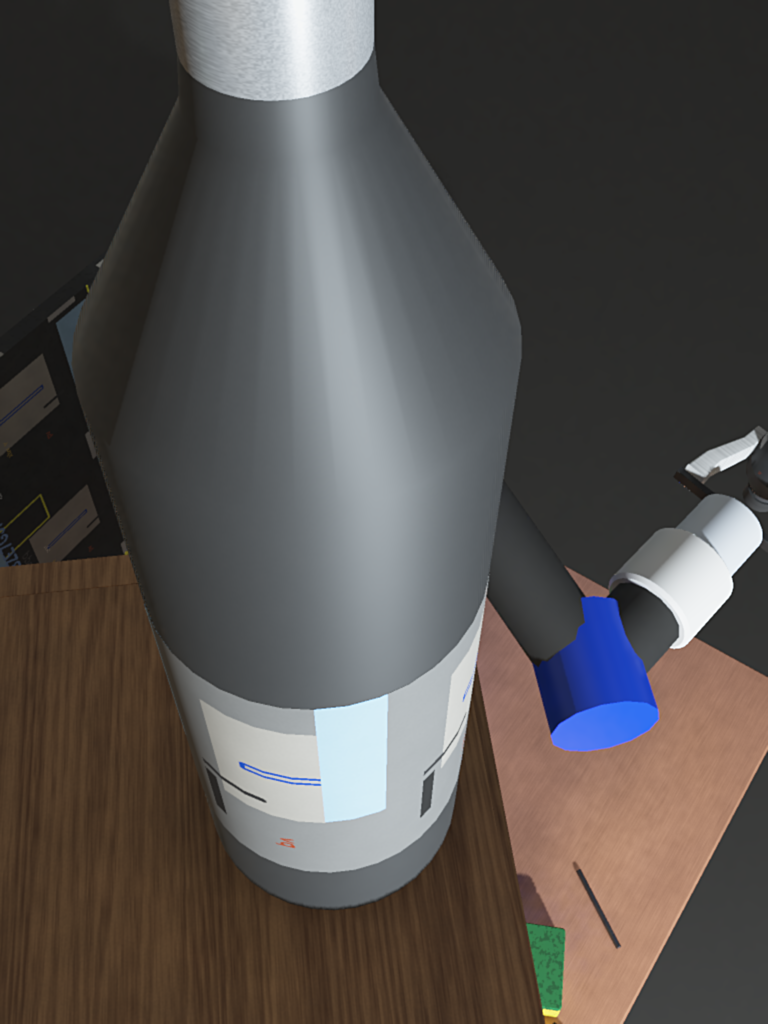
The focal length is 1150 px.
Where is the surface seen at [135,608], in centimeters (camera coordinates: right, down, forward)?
(-9.9, 3.8, 45.8)

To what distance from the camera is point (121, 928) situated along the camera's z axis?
386 millimetres

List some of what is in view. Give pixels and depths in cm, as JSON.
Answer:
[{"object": "bottle", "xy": [304, 444], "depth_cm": 19.5}]

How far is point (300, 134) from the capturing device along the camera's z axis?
171mm

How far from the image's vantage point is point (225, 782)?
32.2 cm

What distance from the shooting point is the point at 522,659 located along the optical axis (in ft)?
3.735

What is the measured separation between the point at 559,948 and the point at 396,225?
878mm

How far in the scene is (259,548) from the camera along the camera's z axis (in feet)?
0.688

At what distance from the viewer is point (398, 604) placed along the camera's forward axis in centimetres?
23.5

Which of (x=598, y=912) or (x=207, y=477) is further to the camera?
(x=598, y=912)

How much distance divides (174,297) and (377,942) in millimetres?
267

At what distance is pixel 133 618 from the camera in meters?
0.455

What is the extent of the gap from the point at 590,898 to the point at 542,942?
7.0cm

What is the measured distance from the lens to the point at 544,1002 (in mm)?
926

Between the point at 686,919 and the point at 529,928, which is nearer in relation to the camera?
the point at 529,928

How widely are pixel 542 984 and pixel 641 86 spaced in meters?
2.726

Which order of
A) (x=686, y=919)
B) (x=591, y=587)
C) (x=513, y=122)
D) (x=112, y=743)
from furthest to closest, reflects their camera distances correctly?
(x=513, y=122), (x=686, y=919), (x=591, y=587), (x=112, y=743)

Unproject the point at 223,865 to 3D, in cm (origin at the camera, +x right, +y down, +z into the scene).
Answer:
(-5.6, 12.3, 39.8)
